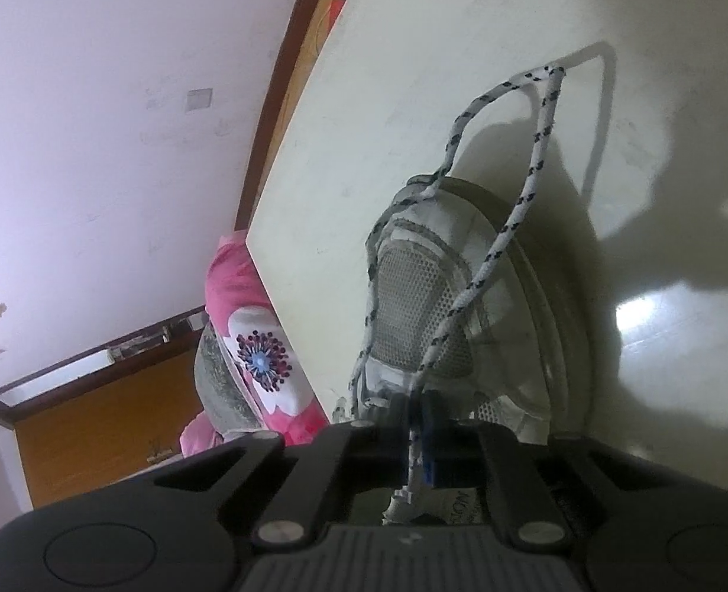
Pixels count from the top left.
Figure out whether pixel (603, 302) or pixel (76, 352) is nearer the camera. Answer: Pixel (603, 302).
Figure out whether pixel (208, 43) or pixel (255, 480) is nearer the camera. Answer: Pixel (255, 480).
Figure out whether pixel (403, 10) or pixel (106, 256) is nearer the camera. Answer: Pixel (403, 10).
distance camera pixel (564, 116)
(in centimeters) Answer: 14.6 centimeters.
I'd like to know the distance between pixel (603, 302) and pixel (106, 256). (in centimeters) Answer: 207.7 centimeters.
